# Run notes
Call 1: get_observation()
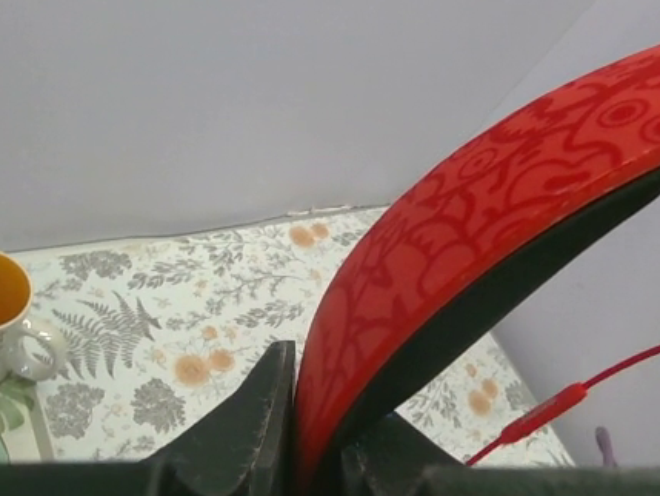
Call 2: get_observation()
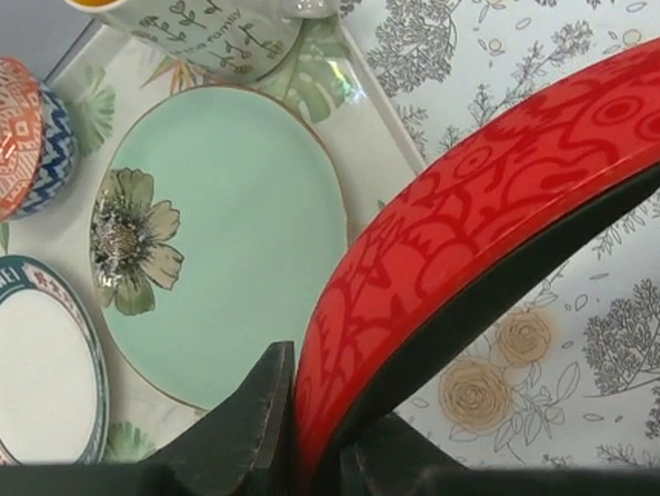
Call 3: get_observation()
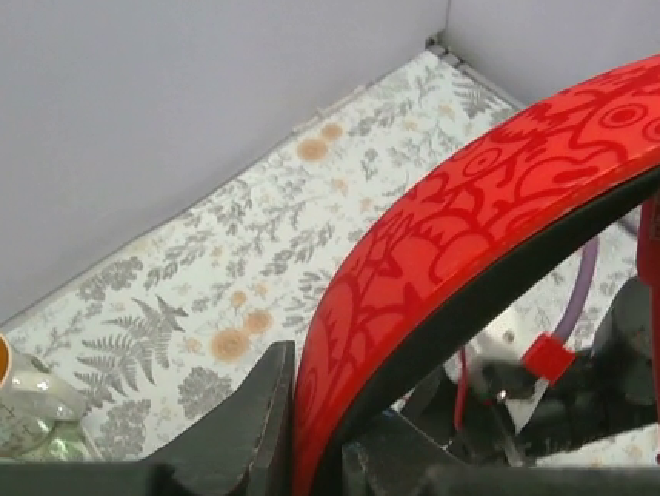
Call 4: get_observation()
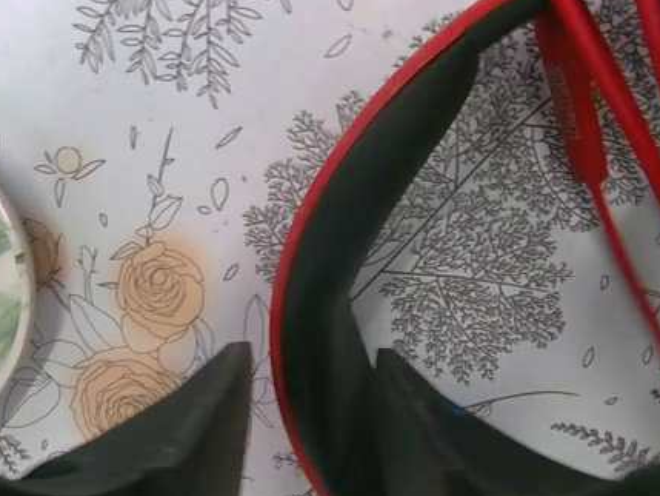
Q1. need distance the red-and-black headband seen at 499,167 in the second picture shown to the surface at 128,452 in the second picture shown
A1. 416 mm

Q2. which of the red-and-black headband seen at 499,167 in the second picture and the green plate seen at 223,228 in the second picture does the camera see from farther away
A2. The green plate

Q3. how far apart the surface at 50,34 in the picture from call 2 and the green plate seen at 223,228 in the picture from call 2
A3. 240 mm

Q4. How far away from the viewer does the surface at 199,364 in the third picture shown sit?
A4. 641 mm

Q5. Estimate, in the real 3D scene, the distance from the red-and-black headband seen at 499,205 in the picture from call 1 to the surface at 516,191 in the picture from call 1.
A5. 3 mm

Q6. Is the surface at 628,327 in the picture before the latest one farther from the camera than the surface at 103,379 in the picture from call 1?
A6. No

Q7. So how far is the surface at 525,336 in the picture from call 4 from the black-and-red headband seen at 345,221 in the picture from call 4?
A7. 67 mm

